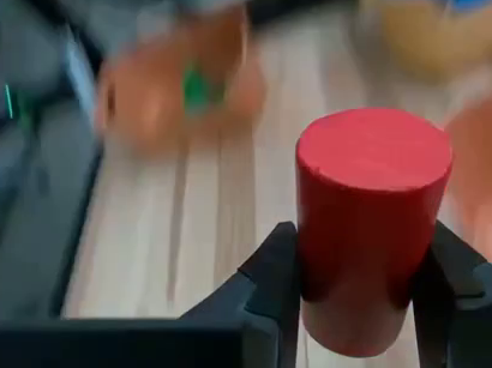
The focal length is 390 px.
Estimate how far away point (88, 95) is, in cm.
54.7
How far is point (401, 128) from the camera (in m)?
0.08
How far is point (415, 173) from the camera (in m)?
0.07
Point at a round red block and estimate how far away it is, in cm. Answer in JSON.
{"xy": [375, 154], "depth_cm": 7.2}
